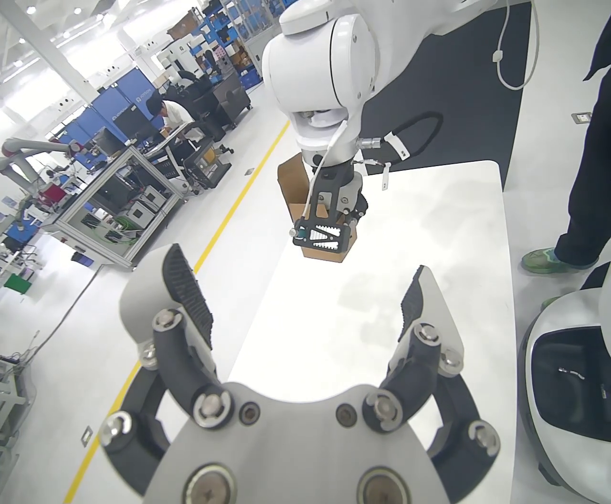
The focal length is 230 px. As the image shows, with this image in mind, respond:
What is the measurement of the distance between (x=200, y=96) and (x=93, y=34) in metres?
4.779

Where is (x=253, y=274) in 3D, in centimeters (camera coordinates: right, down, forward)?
(-33.8, 15.4, 175.8)

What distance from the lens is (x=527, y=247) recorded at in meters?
1.041

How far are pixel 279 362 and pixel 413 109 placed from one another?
1228mm

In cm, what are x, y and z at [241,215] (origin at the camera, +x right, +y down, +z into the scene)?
(-56.4, -39.9, 229.6)

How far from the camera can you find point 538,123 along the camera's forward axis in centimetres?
138.5

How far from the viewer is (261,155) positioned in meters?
2.894

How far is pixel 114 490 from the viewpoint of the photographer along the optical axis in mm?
1234

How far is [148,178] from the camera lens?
9.700 ft

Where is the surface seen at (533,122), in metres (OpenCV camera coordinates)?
(1.618, -0.909, 1.411)

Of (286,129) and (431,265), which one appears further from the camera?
(286,129)

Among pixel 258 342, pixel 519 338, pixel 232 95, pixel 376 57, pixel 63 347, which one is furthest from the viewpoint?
pixel 232 95

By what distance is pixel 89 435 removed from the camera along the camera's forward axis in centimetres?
156.8

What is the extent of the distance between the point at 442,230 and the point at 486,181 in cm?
19.1

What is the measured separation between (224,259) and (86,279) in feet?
8.980

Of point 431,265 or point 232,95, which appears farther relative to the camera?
point 232,95

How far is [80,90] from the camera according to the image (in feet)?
16.774

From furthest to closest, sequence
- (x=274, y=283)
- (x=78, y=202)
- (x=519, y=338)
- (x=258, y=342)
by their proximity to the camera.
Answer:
(x=78, y=202)
(x=519, y=338)
(x=274, y=283)
(x=258, y=342)

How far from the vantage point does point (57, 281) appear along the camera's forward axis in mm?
3792

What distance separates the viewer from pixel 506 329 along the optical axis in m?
0.398

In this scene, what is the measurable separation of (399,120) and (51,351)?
13.810ft

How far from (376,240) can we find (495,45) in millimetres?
913

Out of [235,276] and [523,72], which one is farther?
[235,276]
